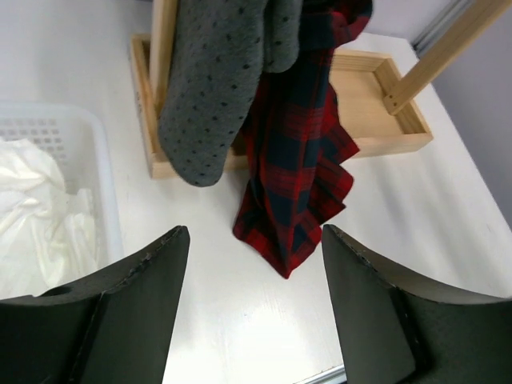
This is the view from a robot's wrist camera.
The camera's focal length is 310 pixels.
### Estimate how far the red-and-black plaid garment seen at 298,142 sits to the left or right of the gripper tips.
43 millimeters right

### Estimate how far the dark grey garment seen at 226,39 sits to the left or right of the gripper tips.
21 millimeters left

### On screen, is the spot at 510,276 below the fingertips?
yes

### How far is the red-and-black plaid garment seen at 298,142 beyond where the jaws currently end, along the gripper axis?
167 millimeters

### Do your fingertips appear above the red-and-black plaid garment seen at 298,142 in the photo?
no

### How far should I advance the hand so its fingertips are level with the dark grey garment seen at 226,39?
155 millimeters

